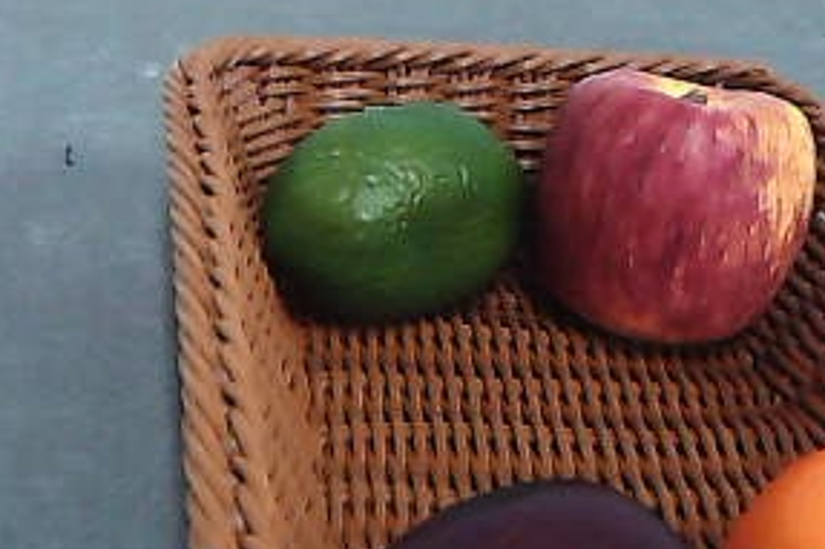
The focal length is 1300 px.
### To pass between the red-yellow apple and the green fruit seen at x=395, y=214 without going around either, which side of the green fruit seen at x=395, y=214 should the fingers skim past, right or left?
right

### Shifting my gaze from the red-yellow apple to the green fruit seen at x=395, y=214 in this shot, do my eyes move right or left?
left

